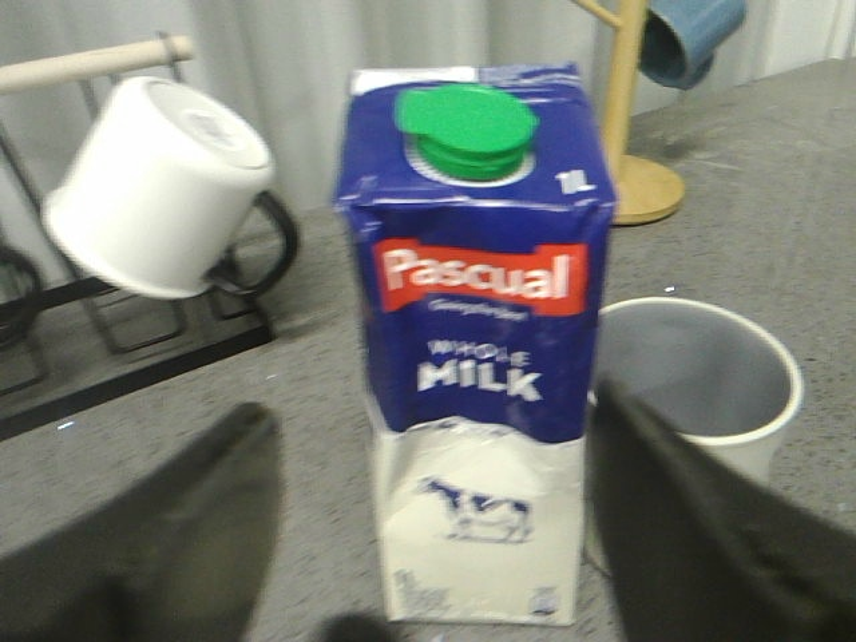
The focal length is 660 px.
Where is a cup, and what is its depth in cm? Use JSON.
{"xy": [170, 170], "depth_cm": 32.2}
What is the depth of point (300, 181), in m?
0.579
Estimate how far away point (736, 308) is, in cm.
43.8
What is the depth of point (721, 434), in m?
0.288
